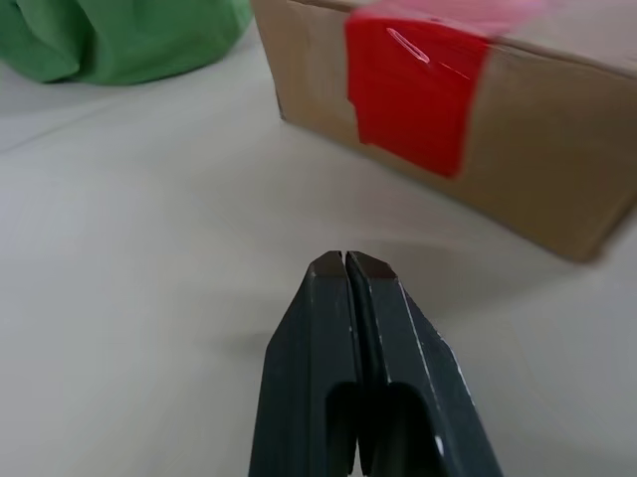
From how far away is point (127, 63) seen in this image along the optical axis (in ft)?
0.766

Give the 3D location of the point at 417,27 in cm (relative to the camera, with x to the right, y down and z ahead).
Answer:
(2.9, -6.2, 11.3)

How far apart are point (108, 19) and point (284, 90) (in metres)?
0.117

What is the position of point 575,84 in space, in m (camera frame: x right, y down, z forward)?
(0.063, -0.038, 0.095)

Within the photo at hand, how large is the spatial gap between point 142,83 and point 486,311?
0.780ft

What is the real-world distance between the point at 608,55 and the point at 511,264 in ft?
0.197

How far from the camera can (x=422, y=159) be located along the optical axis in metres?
0.144

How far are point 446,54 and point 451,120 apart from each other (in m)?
0.021

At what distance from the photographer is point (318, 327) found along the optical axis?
63 millimetres

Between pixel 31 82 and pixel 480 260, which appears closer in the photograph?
pixel 480 260

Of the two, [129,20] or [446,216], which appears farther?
[129,20]

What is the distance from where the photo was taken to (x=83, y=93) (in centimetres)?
24.1

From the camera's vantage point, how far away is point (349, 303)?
6.9 centimetres

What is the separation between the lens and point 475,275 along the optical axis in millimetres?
120

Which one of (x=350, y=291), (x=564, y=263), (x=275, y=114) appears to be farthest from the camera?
(x=275, y=114)

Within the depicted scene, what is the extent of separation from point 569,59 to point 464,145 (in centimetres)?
3.9

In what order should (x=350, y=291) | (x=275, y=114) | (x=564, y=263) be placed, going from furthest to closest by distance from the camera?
(x=275, y=114), (x=564, y=263), (x=350, y=291)

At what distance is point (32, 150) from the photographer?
198mm

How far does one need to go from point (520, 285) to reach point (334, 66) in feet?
0.333

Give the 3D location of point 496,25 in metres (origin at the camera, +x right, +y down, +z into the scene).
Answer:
(0.050, -0.060, 0.108)

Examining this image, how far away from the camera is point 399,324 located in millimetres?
64

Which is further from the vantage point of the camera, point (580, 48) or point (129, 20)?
point (129, 20)

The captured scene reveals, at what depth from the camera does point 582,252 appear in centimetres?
12.2
